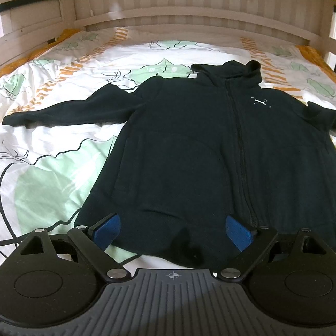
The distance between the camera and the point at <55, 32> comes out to 87.3 cm.
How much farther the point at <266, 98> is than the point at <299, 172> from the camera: 16.4 cm.
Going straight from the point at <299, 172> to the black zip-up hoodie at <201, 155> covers 17.6 cm.
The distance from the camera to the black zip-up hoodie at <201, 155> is 30.6 cm.
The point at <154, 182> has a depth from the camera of 27.3 cm.
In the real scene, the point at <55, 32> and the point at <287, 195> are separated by 147.5 cm, point to point.
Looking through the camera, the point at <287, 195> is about 24.6 cm away.
